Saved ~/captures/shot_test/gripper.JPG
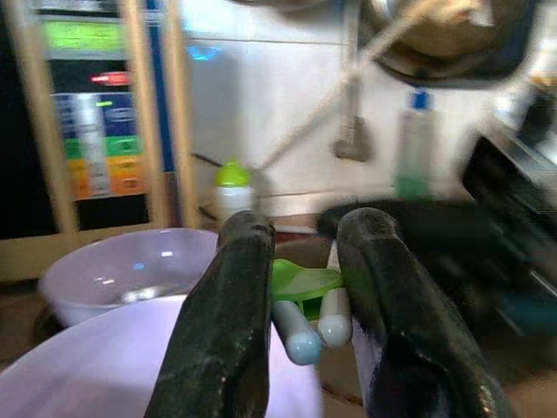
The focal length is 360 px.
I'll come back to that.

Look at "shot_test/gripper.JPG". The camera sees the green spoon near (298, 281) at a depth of 9.6 centimetres.
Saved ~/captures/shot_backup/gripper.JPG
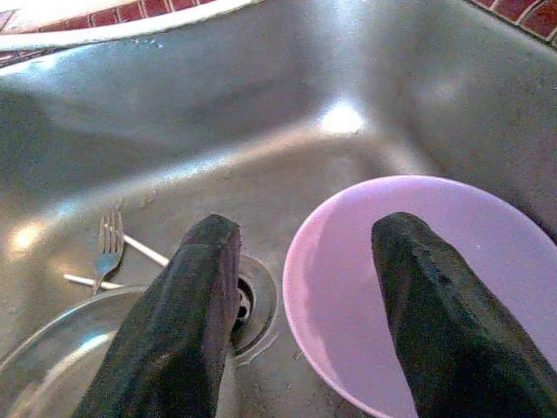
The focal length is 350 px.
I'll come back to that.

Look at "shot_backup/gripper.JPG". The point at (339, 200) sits 22.4 centimetres from the camera.
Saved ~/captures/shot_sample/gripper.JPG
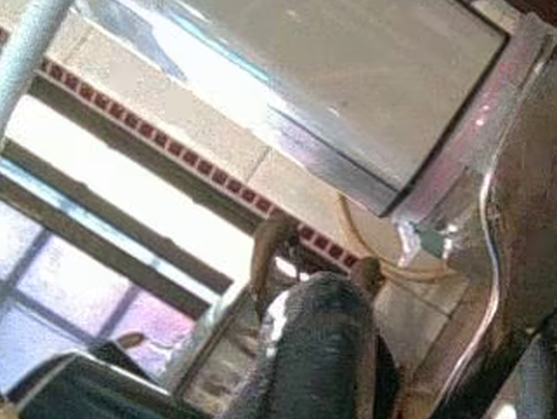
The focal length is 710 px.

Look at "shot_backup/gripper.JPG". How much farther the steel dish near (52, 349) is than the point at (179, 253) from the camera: 17.1 centimetres.
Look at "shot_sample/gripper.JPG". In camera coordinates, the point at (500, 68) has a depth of 31.6 centimetres.
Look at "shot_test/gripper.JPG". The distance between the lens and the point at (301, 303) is 8.8 centimetres.
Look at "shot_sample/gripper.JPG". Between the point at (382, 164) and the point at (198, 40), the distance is 10.4 centimetres.
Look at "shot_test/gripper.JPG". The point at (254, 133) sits 55.6 centimetres from the camera.
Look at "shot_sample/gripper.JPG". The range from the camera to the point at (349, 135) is 32.7 centimetres.
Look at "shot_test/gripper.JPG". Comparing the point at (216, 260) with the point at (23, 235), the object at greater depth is the point at (23, 235).
